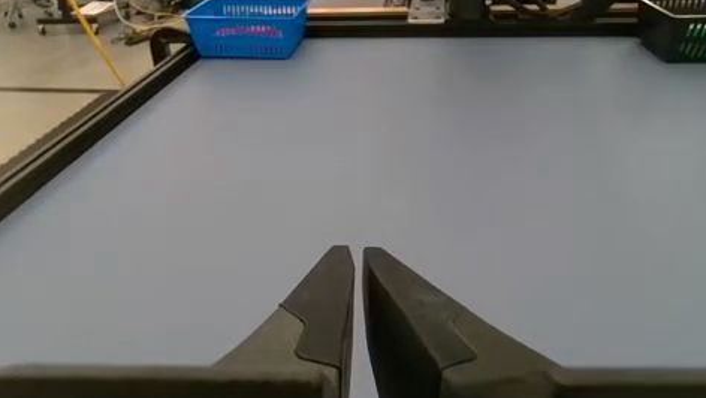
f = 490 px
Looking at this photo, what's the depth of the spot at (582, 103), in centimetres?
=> 48 cm
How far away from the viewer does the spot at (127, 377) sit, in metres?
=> 0.03 m
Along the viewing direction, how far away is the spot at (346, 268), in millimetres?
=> 92 mm
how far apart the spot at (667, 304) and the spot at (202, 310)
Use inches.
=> 10 in
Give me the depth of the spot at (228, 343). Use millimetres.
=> 256 mm
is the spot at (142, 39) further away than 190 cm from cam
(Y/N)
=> Y
